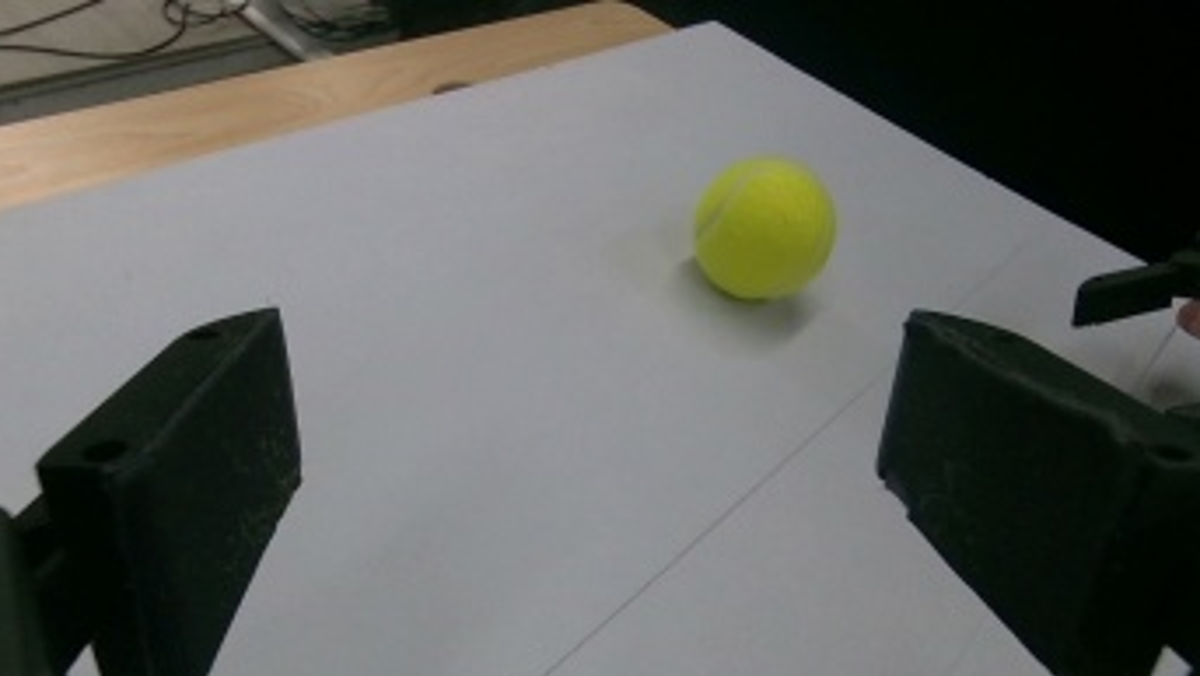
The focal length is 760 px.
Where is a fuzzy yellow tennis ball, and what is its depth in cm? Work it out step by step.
Position in the image: (767, 211)
Edge pixels: (697, 229), (834, 229)
Size in pixels = 834 - 697 = 137 px
Real size ≈ 6.1 cm
Depth = focal length × real size / size in pixels = 760 × 6.1 / 137 = 33.8 cm
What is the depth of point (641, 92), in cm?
51.9
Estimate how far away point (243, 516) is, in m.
0.09
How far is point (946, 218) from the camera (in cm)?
48.3
